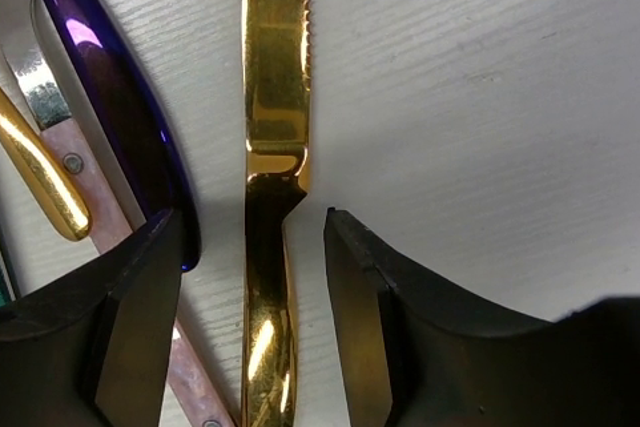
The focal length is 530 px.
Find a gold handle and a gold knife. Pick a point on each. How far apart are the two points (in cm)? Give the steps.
Gold handle: at (57, 196), depth ≈ 14.5 cm
Gold knife: at (276, 47), depth ≈ 14.5 cm
Offset across the image ≈ 7.3 cm
Depth offset = 14.5 - 14.5 = 0.0 cm
Straight-line distance = sqrt(offset across the image^2 + depth offset^2) = sqrt(7.3^2 + 0.0^2) = 7.3 cm
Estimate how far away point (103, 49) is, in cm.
14.7
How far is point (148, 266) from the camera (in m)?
0.106
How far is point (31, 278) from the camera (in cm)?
16.4
